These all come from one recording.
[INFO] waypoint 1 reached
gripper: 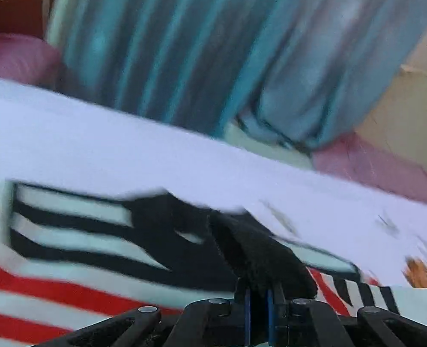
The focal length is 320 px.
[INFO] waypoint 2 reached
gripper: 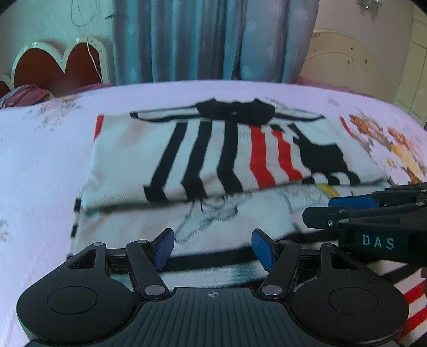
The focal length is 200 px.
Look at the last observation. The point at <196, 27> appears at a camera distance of 106.4 centimetres.
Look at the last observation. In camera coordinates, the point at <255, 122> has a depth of 32.8 centimetres.
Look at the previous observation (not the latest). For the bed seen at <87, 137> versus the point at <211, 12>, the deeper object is the point at <211, 12>.
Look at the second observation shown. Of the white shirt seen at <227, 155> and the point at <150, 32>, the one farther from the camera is the point at <150, 32>.
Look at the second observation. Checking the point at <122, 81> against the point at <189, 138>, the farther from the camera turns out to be the point at <122, 81>.
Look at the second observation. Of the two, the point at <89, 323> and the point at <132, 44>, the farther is the point at <132, 44>.
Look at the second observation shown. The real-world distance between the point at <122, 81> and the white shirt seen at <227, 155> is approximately 144.6 centimetres.
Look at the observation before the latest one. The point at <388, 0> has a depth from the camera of 114.0 centimetres.
